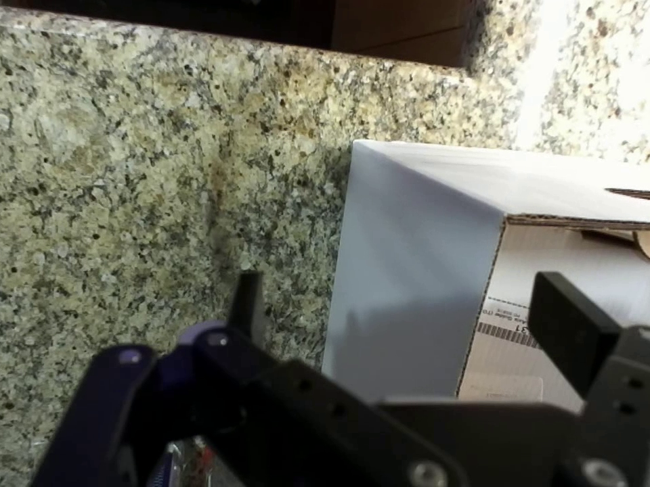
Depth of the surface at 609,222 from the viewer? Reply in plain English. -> The depth is 9.0 in.
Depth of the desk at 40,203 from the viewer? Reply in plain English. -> The depth is 16.2 in.
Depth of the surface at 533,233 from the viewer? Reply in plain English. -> The depth is 12.4 in.
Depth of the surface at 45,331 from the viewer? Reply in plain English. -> The depth is 17.4 in.
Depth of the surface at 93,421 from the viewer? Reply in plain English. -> The depth is 3.4 in.
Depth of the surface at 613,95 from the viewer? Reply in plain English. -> The depth is 20.4 in.
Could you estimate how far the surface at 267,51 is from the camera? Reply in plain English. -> It's roughly 16.5 in from the lens.
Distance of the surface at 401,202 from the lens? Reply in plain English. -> That's 13.5 in.
